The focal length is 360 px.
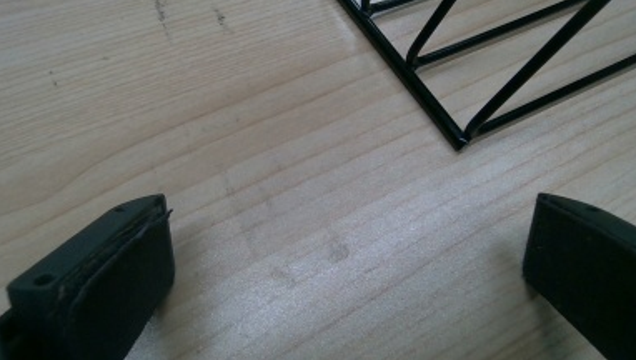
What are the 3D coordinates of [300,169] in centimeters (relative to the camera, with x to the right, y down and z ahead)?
(-0.6, -0.3, 11.4)

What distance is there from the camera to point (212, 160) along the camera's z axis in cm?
11.5

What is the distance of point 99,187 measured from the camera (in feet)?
0.363

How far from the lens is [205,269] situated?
0.328 feet

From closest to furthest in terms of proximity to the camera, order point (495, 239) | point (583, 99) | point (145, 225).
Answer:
point (145, 225) < point (495, 239) < point (583, 99)

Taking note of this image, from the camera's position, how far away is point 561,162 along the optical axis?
0.116 metres

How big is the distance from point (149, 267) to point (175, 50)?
0.092 metres

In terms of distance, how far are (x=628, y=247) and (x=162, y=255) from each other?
9.1 centimetres

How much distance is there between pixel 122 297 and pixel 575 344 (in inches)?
4.23

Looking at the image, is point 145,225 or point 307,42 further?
point 307,42

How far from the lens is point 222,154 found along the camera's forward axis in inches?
4.56

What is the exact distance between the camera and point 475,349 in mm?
92

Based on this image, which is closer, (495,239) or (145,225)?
(145,225)

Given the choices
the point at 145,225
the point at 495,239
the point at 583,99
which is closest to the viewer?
the point at 145,225

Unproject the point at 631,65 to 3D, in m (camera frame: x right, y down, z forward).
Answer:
(0.114, -0.041, 0.133)

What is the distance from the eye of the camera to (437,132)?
4.73 inches

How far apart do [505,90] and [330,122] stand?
52 millimetres

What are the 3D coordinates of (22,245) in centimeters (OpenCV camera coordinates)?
(-8.7, 1.9, 10.3)

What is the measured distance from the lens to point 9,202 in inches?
4.26

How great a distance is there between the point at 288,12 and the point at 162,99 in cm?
6.1

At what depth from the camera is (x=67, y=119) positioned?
122 mm

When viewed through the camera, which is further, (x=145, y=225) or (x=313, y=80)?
(x=313, y=80)

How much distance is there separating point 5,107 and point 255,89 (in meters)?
0.088
